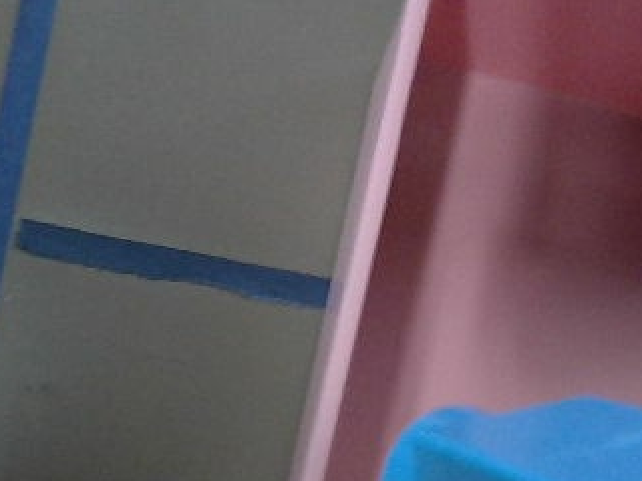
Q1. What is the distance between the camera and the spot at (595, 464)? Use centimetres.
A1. 11.5 cm.

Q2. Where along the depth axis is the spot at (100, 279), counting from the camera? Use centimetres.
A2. 27.8 cm.

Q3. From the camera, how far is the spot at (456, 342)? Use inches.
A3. 11.1 in.

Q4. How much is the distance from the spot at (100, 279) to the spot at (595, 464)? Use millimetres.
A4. 193 mm.

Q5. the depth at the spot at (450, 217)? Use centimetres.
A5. 28.6 cm.

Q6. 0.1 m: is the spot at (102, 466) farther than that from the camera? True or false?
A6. True.

